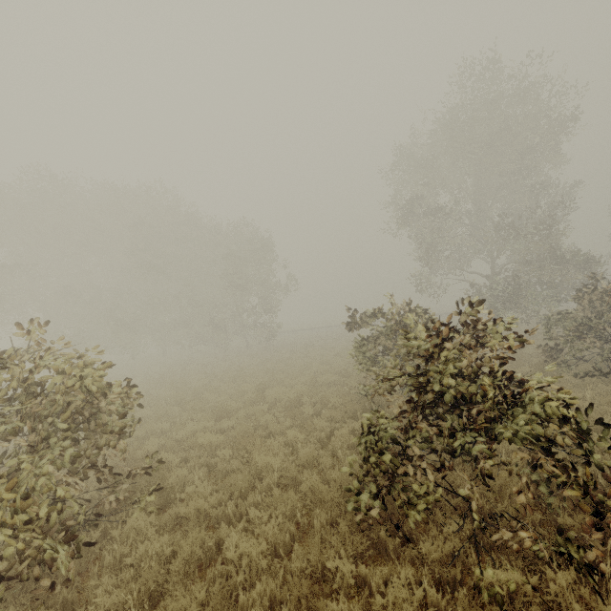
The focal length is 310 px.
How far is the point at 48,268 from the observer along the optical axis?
27.0m

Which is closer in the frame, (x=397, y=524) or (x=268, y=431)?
(x=397, y=524)

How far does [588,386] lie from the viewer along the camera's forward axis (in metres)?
9.41

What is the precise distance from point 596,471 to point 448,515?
3.01 m

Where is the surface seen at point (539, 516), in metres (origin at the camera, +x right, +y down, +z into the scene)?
(3.55, 3.19, 4.63)

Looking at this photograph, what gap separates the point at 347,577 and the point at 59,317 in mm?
31565

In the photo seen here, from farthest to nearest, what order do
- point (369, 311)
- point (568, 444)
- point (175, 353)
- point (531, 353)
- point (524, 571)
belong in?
1. point (175, 353)
2. point (531, 353)
3. point (369, 311)
4. point (568, 444)
5. point (524, 571)

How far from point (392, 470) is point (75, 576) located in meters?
5.10

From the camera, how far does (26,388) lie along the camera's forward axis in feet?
16.5

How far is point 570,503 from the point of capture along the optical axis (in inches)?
149

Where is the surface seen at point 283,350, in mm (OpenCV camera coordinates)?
(-1734, 3505, 23609)

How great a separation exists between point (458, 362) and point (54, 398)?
21.4ft

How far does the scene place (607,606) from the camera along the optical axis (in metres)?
3.07

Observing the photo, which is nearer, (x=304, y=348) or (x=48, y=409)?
(x=48, y=409)

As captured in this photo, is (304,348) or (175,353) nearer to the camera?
(304,348)

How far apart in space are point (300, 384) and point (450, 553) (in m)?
9.33

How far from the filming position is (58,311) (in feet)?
87.8

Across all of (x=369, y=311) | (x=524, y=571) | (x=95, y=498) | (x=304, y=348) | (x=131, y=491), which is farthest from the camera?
(x=304, y=348)

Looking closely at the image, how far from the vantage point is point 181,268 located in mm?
27750

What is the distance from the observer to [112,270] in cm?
2923

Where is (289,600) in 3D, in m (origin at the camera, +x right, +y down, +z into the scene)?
(-0.20, 3.70, 3.84)

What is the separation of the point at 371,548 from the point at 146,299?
99.2ft

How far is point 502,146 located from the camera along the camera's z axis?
19688mm
